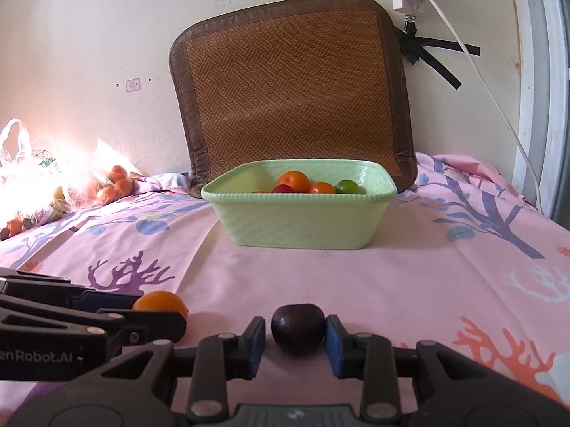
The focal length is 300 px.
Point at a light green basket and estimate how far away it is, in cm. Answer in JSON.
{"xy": [300, 225], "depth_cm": 24.2}
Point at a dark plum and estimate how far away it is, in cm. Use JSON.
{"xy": [298, 328], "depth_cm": 14.1}
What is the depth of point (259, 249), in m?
0.263
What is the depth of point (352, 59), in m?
0.393
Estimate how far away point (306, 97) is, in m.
0.430
